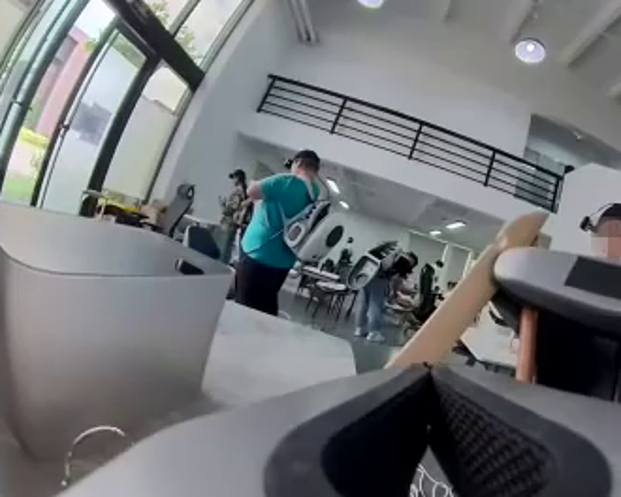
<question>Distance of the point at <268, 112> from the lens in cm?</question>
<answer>522</answer>
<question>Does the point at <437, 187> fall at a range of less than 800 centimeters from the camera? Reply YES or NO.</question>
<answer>YES.</answer>
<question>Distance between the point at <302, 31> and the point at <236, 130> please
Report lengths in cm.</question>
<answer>236</answer>
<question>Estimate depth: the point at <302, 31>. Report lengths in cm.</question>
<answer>486</answer>
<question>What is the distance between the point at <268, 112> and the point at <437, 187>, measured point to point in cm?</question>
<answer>344</answer>
